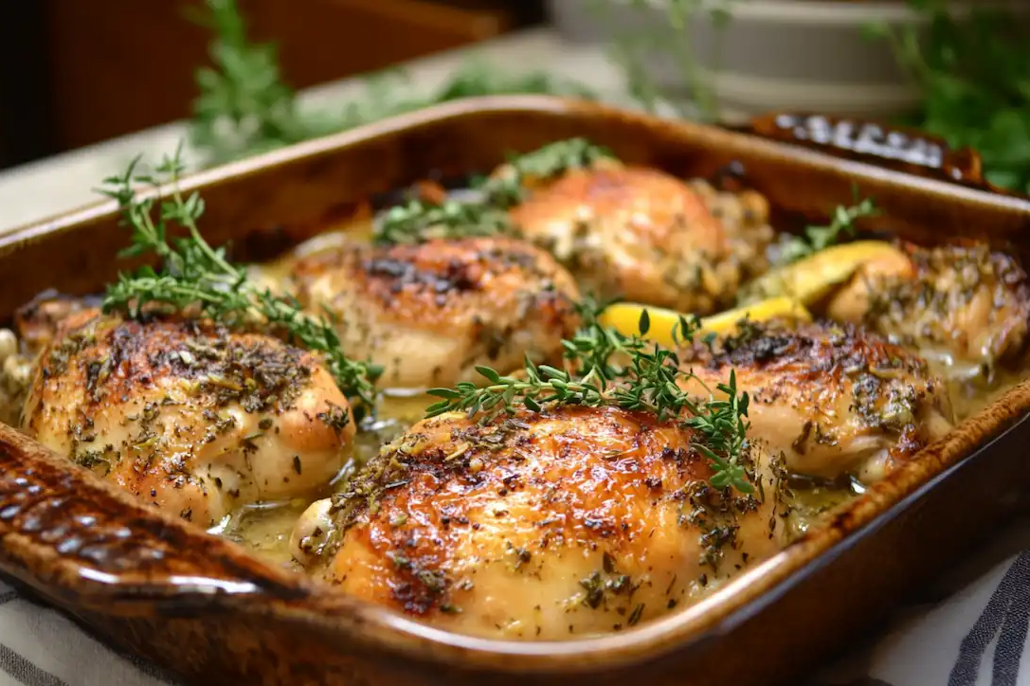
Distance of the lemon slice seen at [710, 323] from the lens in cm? 51.3 centimeters.
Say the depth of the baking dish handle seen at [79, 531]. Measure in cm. 36.8 centimeters.
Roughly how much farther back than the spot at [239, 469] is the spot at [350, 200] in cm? 14.2 centimeters.
